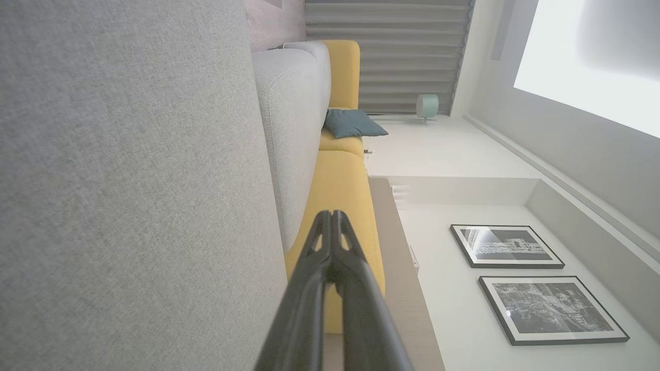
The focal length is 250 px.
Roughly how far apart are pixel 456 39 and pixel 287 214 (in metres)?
3.715

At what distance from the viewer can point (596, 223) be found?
1.531 metres

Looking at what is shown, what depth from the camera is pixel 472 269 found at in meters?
1.596

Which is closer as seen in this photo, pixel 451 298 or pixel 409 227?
pixel 451 298

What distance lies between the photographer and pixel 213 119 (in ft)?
0.789

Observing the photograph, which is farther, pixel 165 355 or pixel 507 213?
pixel 507 213

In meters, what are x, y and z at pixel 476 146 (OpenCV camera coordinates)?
(1.584, -0.541, 2.693)

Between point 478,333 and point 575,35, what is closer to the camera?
point 478,333

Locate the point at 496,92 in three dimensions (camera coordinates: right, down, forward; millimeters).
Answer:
(2060, -1292, 3057)

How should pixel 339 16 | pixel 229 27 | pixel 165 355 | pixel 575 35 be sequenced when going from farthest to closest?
1. pixel 339 16
2. pixel 575 35
3. pixel 229 27
4. pixel 165 355

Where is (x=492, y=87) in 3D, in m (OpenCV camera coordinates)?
(2.064, -1.387, 3.142)

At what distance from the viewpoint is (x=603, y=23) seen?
1.721 meters

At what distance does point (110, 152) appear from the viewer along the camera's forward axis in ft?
0.445

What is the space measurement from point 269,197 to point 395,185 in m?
1.811

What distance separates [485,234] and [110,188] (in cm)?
215.9

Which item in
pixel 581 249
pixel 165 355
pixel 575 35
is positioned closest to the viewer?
pixel 165 355

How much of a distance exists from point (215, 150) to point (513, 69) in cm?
360.7

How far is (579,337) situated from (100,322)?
1816mm

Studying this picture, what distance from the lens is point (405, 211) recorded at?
2.154 m

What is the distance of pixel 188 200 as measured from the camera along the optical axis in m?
0.204

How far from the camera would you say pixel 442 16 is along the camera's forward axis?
3093 millimetres

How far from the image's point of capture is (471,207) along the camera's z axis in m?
2.189

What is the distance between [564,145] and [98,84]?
115.26 inches
